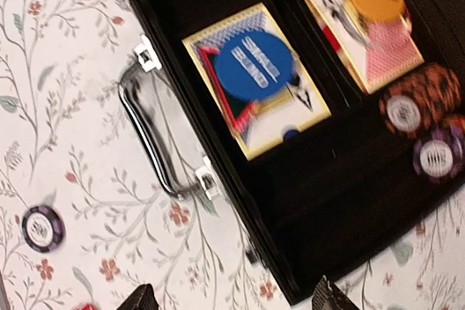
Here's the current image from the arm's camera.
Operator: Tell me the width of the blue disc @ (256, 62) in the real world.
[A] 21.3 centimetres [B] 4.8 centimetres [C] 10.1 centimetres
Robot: B
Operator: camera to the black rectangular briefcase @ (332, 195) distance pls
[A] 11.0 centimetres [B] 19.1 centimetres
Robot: B
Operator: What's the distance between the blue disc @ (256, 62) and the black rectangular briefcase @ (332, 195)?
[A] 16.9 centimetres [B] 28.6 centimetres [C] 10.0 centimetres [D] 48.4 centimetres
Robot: C
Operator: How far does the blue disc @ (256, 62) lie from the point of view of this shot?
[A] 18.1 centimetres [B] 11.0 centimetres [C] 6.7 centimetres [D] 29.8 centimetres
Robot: A
